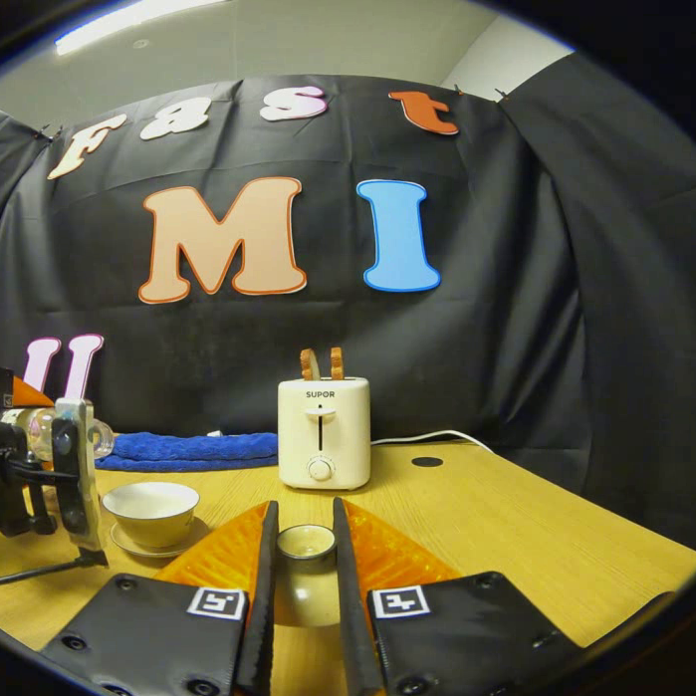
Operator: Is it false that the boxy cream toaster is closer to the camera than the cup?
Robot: yes
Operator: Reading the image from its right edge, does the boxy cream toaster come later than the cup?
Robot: no
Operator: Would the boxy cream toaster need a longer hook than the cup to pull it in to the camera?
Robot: yes
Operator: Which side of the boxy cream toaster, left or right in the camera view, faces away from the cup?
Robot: right
